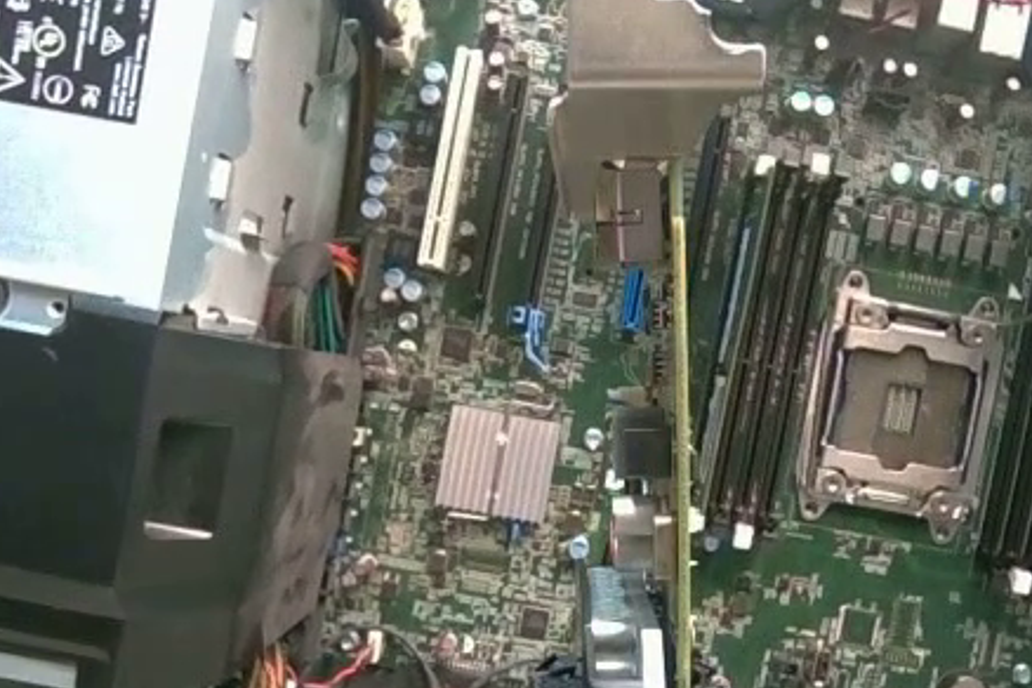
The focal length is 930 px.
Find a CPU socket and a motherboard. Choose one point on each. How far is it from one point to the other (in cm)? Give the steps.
CPU socket: pixel (908, 373), depth ≈ 37.8 cm
Motherboard: pixel (924, 217), depth ≈ 37.7 cm
Gap across the image ≈ 6.4 cm
Depth gap = 37.8 - 37.7 = 0.1 cm
Total distance = √(gap across the image² + depth gap²) = √(6.4² + 0.1²) = 6.4 cm
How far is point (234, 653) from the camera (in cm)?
27.0
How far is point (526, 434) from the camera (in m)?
0.371
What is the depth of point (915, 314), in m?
0.375
